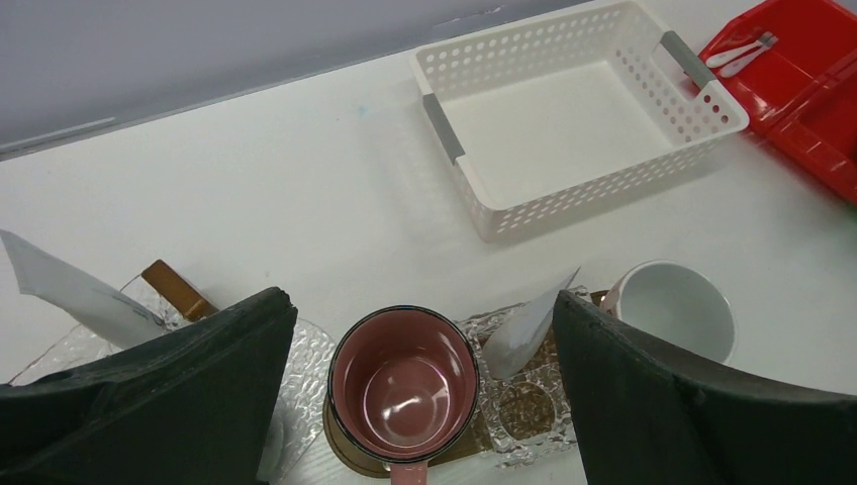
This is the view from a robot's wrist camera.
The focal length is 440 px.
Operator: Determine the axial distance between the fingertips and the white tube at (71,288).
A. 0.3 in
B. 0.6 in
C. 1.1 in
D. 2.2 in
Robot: D.
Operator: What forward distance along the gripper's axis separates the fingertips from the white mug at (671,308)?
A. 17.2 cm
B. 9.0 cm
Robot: B.
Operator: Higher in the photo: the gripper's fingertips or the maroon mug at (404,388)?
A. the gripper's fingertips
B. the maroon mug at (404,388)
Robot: A.
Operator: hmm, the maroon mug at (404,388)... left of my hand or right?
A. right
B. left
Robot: B.
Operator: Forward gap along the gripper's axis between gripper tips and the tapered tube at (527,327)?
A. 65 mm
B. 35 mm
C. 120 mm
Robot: B.
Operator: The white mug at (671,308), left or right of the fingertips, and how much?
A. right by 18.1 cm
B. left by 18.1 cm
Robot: A.
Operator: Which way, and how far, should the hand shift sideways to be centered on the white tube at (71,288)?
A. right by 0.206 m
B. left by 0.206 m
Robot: B.
